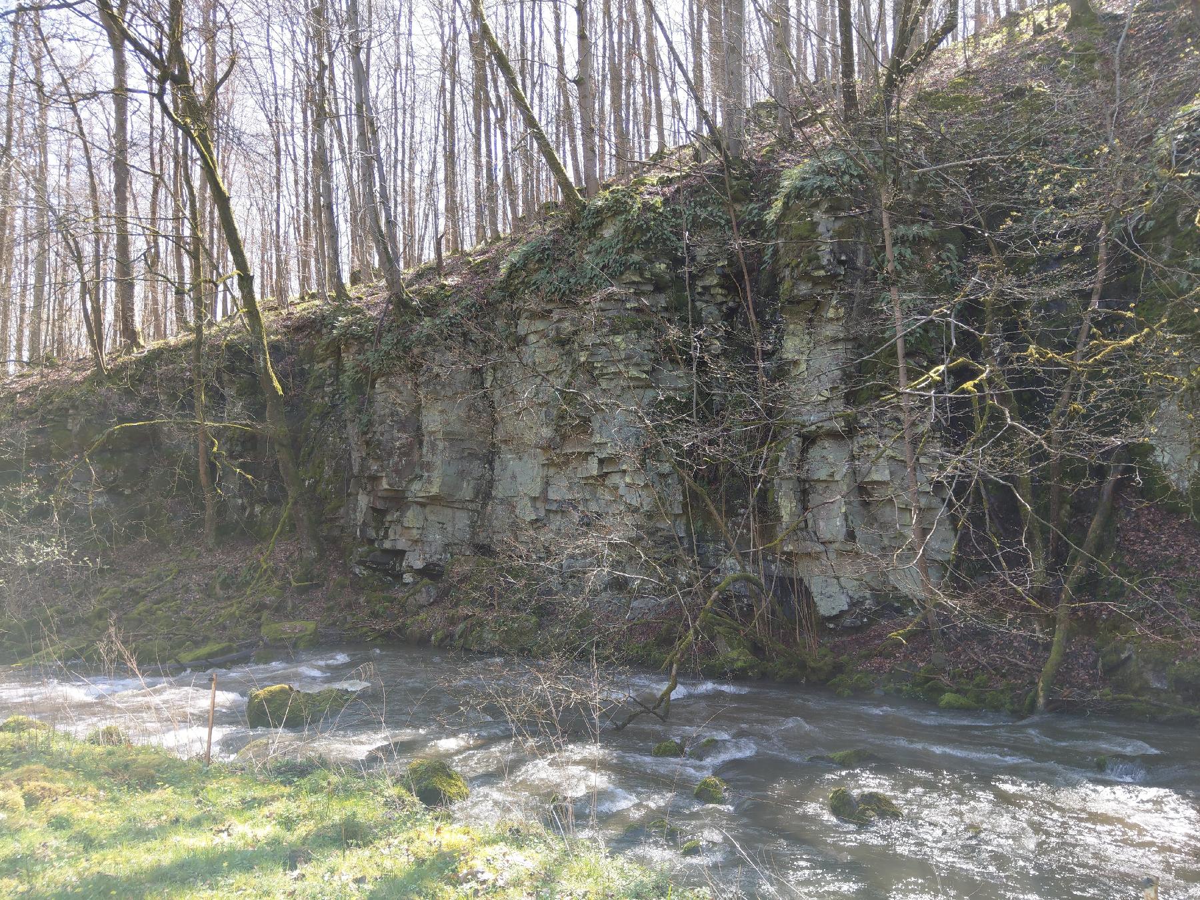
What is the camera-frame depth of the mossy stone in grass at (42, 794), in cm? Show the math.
Opposite edges: (24, 804), (68, 788)
Physical size parallel to the image plane ≈ 34.5 cm
Size in pixels = √((68 − 24)² + (804 − 788)²) = 47 px
Focal length ≈ 730 px
Distance from the camera = focal length × physical size ÷ size in pixels = 730 × 34.5 ÷ 47 = 535.9 cm
